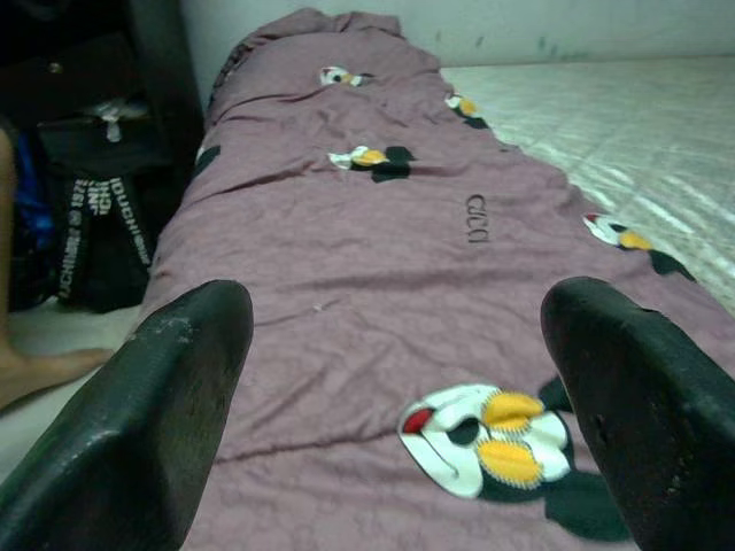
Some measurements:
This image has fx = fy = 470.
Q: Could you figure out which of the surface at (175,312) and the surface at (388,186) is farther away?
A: The surface at (388,186).
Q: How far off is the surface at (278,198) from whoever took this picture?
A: About 59.9 cm.
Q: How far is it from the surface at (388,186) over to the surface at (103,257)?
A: About 70.6 cm.
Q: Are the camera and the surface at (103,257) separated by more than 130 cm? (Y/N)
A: N.
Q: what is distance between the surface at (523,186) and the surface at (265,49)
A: About 78.8 cm.
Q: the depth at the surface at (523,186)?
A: About 58.5 cm.
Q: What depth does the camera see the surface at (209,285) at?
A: About 9.2 cm.
